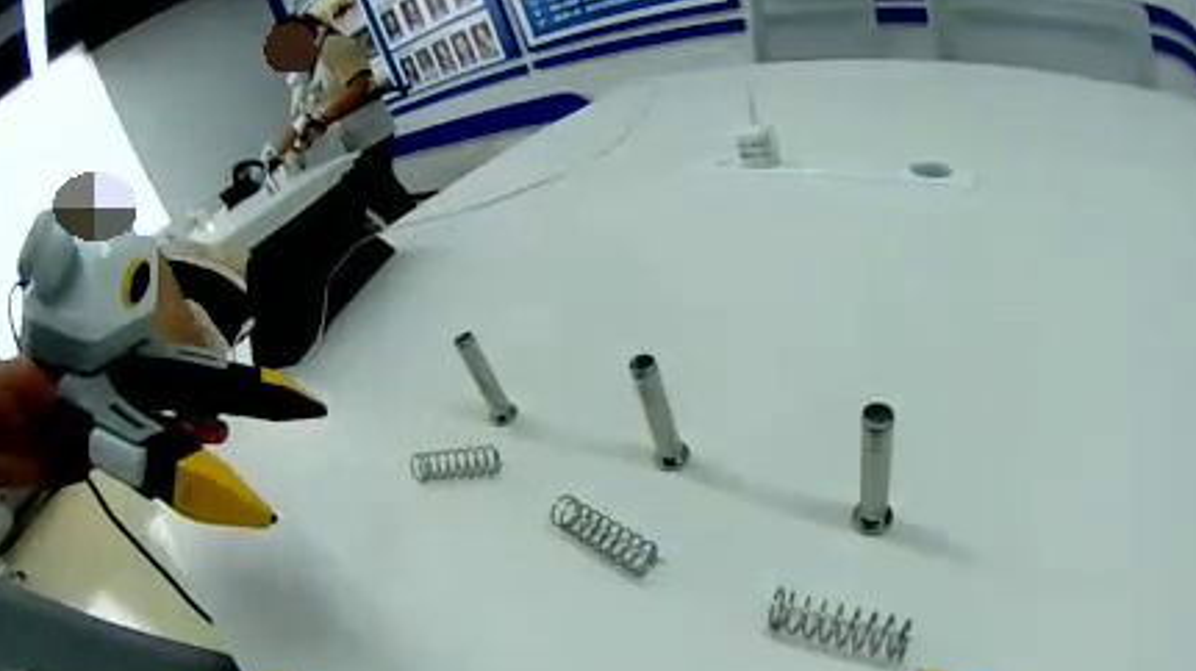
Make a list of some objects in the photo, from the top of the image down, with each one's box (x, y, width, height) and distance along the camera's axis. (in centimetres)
metal cylindrical pin: [455, 330, 61, 97]; 33.3 cm
metal cylindrical pin: [630, 355, 61, 116]; 26.6 cm
metal cylindrical pin: [852, 402, 42, 133]; 20.7 cm
metal spring: [411, 444, 91, 38]; 31.1 cm
metal spring: [549, 494, 111, 86]; 25.0 cm
metal spring: [766, 588, 147, 77]; 18.0 cm

